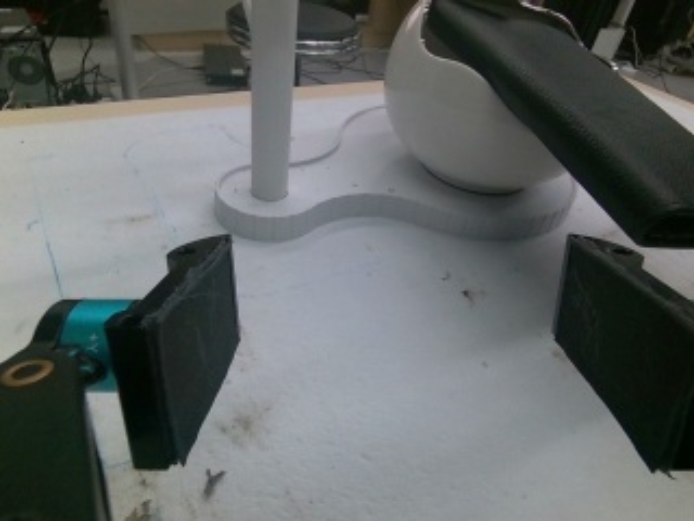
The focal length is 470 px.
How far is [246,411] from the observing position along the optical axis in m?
0.17

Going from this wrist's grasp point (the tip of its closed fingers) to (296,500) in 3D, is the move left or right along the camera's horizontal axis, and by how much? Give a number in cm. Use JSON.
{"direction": "left", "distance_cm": 2.8}

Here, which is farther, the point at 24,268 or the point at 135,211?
the point at 135,211

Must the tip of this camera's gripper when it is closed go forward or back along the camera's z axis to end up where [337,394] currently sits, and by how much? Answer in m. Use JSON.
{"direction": "forward", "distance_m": 0.071}

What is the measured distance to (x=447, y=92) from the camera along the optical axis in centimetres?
23.9

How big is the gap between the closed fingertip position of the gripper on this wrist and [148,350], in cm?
6.0

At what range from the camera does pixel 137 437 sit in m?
0.07

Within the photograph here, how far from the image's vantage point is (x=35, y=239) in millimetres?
229

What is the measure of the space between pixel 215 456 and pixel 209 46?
244.8 cm

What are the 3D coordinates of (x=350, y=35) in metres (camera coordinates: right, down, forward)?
(0.008, -0.522, 1.091)

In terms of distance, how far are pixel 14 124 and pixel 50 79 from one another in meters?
1.30

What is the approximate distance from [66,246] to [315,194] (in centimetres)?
12.8

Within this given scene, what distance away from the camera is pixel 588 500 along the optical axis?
16.3cm

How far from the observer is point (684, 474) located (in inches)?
6.94

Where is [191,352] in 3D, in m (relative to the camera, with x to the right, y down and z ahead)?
(-0.027, 0.016, 0.082)

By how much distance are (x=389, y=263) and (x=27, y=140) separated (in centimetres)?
24.2

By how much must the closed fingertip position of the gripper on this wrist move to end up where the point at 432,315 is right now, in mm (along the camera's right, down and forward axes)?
(29, 19, 111)

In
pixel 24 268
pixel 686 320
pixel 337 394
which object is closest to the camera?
pixel 686 320

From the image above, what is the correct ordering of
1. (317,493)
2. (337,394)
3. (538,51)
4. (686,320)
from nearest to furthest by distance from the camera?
(686,320)
(317,493)
(337,394)
(538,51)

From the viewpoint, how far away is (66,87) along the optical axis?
165.4 cm

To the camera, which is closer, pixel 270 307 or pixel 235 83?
pixel 270 307

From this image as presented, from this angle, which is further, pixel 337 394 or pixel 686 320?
pixel 337 394

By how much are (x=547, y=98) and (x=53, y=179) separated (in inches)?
10.50

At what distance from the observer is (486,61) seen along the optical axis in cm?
23.2

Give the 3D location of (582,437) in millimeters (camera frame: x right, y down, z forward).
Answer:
(93, 70, 183)

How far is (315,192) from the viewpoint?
270 mm

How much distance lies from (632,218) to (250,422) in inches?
6.62
